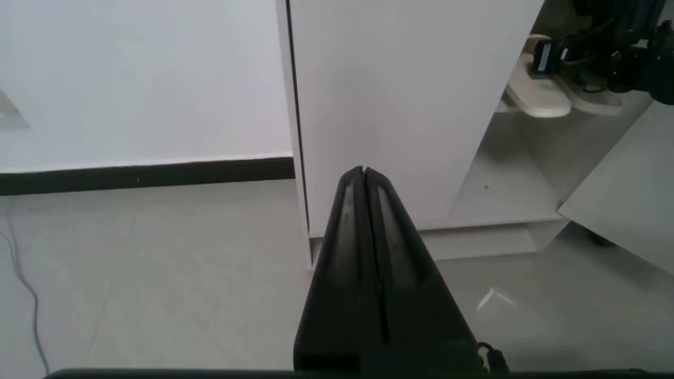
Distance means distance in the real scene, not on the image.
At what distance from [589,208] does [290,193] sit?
639 mm

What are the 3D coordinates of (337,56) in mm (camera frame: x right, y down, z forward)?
(2, -149, 371)

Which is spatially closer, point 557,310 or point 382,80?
point 382,80

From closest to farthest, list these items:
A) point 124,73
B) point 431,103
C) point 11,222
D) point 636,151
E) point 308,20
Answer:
point 308,20 → point 431,103 → point 636,151 → point 124,73 → point 11,222

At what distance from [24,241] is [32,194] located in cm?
13.5

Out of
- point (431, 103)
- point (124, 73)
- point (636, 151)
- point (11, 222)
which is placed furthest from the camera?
point (11, 222)

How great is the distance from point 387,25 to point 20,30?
0.655 metres

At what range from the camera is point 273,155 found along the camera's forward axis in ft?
2.778

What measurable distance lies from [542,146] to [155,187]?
3.039ft

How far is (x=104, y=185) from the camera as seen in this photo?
848 mm

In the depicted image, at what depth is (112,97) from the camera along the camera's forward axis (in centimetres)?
69.3

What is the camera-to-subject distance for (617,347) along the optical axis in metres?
0.687

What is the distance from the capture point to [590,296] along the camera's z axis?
2.456 ft

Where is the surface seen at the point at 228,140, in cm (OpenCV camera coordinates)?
(-25.3, -12.4, 80.2)

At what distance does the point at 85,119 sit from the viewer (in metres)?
0.725

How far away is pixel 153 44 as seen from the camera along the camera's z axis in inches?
24.65

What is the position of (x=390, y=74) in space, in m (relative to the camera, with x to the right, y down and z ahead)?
(0.063, -0.138, 0.396)

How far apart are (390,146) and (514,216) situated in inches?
14.09

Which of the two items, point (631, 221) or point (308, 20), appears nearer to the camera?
point (308, 20)

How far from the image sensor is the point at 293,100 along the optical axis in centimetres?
40.0

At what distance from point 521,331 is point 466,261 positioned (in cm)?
17.7

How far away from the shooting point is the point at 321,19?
1.114ft

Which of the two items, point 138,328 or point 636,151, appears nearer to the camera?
point 636,151
